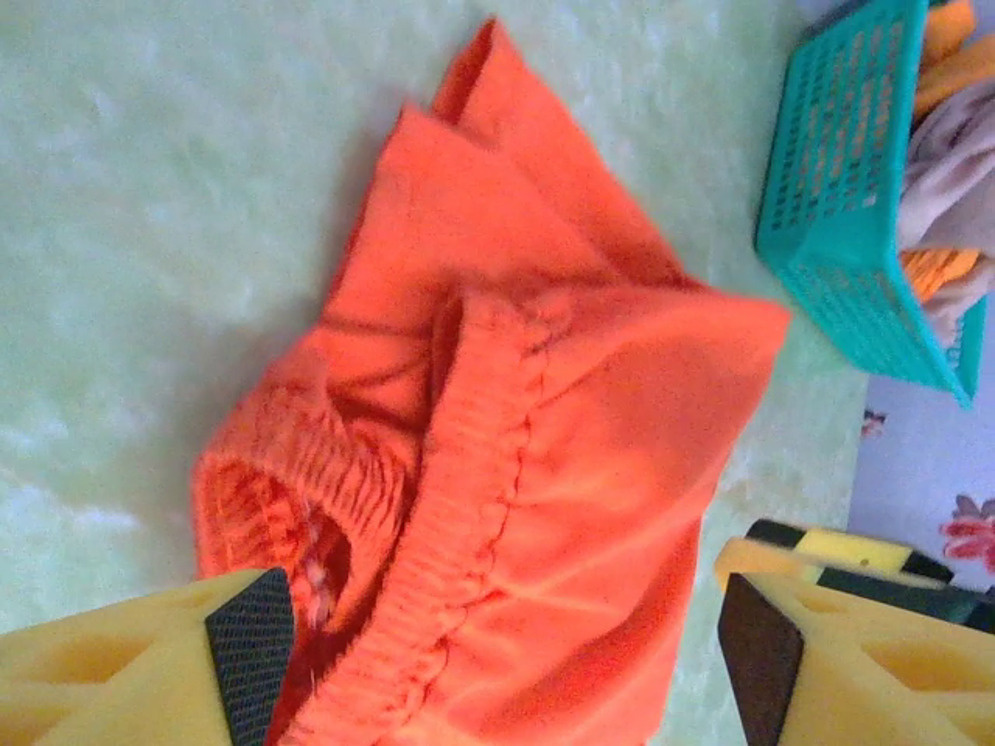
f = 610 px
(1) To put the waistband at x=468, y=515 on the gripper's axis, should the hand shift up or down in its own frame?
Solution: down
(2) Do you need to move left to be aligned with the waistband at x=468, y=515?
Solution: yes
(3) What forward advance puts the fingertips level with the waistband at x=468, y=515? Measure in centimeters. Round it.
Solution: 9 cm
